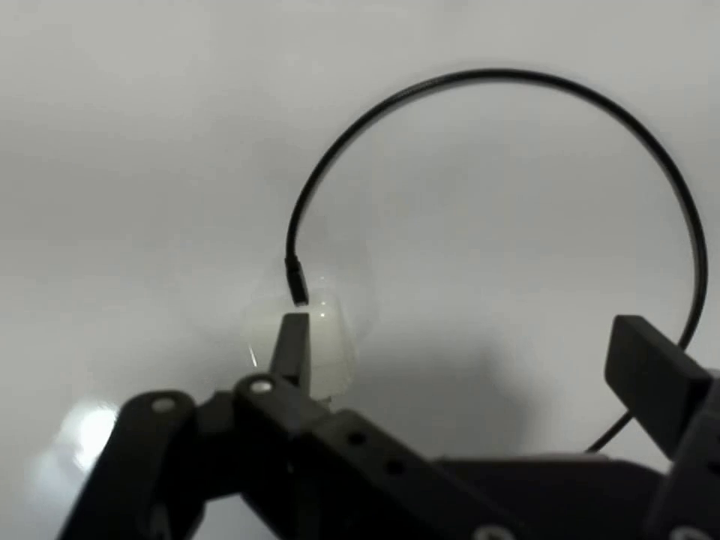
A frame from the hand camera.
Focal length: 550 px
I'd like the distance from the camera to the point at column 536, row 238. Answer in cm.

26.1cm

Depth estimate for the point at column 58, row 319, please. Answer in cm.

25.8cm

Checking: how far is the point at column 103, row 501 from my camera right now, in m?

0.083m

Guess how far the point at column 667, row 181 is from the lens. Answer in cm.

25.6cm

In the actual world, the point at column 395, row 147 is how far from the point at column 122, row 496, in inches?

7.4in

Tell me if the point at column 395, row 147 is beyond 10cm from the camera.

Yes

